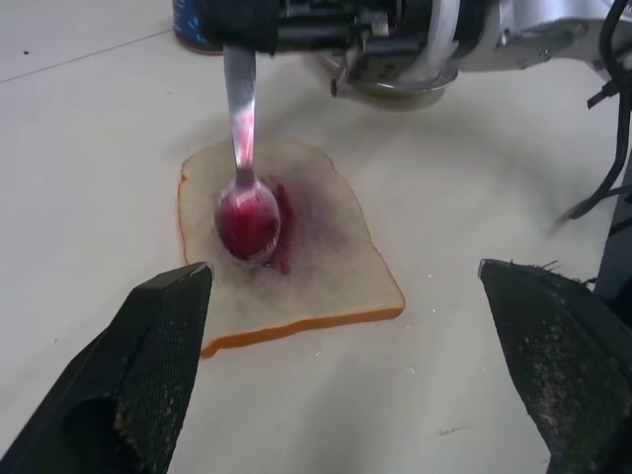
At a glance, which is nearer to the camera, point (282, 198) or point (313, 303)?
point (313, 303)

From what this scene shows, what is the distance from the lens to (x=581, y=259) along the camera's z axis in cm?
26.4

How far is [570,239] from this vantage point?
10.79 inches

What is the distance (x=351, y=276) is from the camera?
0.661ft

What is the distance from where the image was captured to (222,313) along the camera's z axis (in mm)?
181

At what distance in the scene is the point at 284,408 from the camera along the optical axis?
17.3 cm

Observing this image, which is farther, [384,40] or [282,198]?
[282,198]

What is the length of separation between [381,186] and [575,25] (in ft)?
0.449

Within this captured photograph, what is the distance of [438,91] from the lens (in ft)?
1.196

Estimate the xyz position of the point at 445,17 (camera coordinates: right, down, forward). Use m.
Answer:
(0.059, -0.100, 0.171)

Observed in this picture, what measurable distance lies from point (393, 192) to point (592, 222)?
6.19 inches

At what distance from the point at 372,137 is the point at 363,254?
12.7cm

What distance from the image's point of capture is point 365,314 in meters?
0.191

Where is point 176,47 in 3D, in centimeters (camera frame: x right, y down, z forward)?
(-11.8, -16.7, 33.1)

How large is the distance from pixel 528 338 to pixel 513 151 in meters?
0.294

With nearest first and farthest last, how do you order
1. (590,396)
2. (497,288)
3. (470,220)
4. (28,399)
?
(590,396)
(497,288)
(28,399)
(470,220)

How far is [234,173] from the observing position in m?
0.231

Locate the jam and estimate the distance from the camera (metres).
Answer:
(286,212), 0.220 metres
